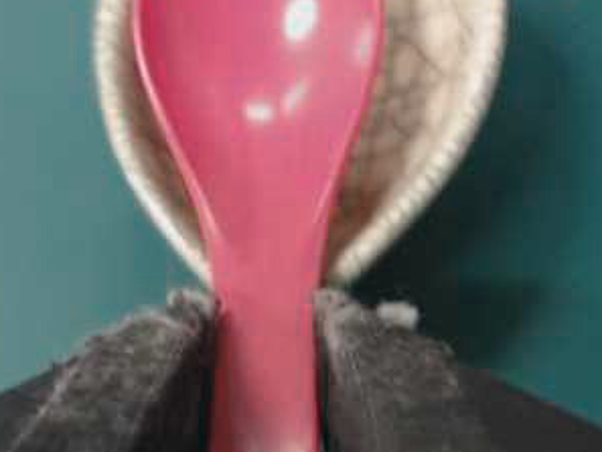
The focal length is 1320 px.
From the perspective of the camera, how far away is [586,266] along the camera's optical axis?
0.211 metres

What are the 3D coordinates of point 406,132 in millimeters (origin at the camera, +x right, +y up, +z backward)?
(16, 14, -201)

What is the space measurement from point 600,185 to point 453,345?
1.58 inches

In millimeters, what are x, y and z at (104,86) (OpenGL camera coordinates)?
(-31, 22, -207)

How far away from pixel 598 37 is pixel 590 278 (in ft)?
0.170

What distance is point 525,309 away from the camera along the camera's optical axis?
0.207 metres

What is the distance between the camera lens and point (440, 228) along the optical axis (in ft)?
0.709

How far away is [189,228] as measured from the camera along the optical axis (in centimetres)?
19.5

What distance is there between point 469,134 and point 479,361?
0.122 ft

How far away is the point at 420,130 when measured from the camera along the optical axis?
7.83 inches

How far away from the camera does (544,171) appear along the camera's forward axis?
0.729ft

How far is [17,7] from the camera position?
249 mm

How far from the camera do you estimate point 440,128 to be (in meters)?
0.192

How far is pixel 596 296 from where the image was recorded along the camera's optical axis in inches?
8.16

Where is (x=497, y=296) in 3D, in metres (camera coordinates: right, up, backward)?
(0.031, -0.011, -0.208)
